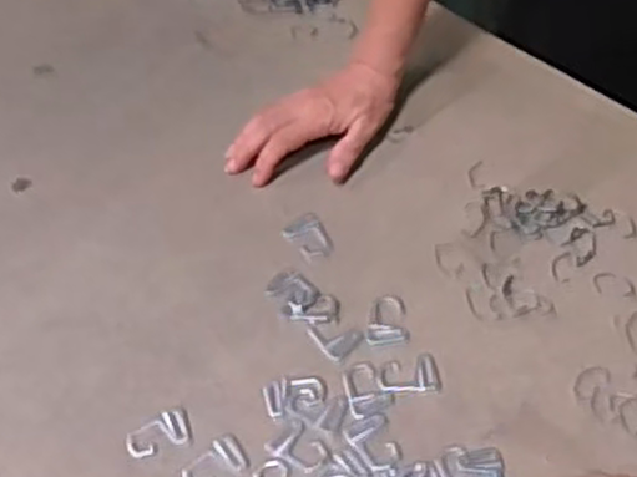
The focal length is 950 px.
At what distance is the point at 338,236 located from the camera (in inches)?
30.73

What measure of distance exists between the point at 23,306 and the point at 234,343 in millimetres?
184

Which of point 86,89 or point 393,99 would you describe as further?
point 86,89

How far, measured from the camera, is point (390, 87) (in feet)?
2.739

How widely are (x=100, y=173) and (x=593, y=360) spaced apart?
1.522 ft

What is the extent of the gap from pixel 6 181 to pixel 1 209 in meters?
0.032

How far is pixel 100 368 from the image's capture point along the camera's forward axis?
0.739 m

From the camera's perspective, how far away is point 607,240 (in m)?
0.739

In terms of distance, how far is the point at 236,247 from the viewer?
31.15 inches

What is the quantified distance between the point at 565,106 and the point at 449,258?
19.6cm

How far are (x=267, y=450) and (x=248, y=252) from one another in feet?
0.593

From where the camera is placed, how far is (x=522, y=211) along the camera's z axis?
0.769m

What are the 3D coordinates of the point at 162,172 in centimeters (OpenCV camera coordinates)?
(-13.5, -5.8, 86.6)

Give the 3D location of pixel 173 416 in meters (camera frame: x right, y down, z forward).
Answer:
(-0.101, 0.127, 0.696)

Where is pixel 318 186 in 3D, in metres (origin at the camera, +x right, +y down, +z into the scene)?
(0.001, -0.044, 0.817)

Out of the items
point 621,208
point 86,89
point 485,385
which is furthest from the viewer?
point 86,89

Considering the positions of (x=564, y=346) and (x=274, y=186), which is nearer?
(x=564, y=346)

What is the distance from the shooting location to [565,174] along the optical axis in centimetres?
78.5

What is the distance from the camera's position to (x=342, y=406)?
26.73 inches

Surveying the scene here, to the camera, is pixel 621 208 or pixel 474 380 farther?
pixel 621 208

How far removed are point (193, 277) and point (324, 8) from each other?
0.346 metres

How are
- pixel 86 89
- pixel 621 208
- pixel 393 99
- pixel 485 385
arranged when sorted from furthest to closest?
1. pixel 86 89
2. pixel 393 99
3. pixel 621 208
4. pixel 485 385

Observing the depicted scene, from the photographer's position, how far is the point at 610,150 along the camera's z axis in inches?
31.32
